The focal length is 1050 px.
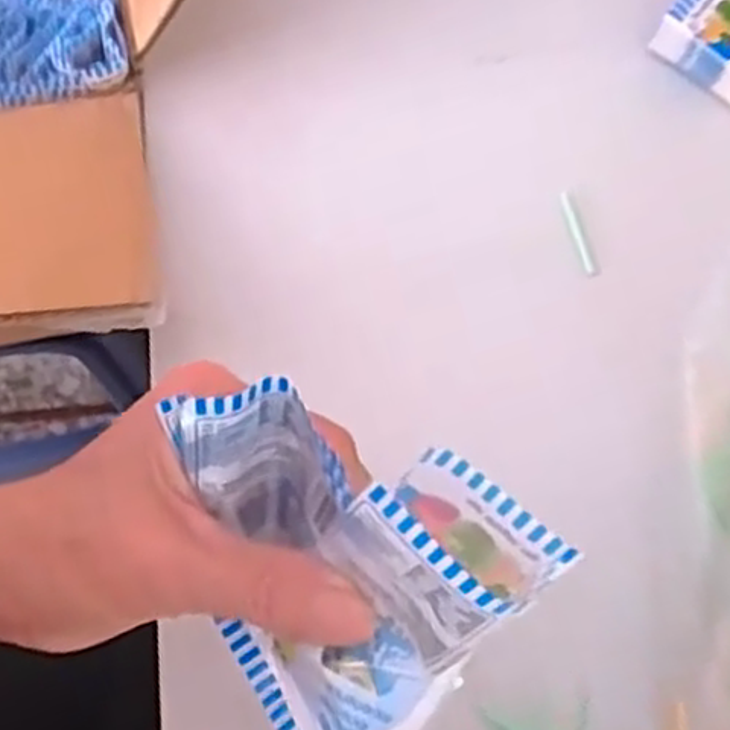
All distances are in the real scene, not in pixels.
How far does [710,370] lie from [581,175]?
0.115 metres

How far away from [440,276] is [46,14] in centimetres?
20.9

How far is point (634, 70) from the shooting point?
0.470 m

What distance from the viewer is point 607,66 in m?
0.473

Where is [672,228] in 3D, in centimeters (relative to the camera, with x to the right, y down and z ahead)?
(12.7, -5.6, 43.8)

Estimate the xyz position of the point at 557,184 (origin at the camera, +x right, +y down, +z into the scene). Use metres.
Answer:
(0.083, -0.078, 0.458)

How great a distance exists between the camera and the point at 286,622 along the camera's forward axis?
262 mm

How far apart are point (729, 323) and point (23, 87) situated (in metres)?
0.303

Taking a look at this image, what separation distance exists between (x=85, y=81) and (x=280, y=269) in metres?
0.116

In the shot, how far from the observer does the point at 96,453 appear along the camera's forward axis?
0.282 meters

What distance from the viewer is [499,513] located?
234 mm

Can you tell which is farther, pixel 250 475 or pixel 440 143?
pixel 440 143

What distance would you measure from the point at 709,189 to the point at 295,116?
0.181 m

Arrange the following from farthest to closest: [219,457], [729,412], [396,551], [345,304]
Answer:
[345,304] → [729,412] → [219,457] → [396,551]

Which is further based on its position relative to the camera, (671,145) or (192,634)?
(671,145)

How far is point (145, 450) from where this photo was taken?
0.276 metres

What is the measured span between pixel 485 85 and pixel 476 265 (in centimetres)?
9.0

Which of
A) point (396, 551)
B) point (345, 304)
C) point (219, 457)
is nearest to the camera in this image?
point (396, 551)

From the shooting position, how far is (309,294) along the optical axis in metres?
0.446

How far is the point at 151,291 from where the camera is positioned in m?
0.371

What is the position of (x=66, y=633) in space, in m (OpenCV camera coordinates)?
(-0.080, 0.072, 0.276)

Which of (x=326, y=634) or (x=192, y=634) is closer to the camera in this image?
(x=326, y=634)

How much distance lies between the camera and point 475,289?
44.4 cm
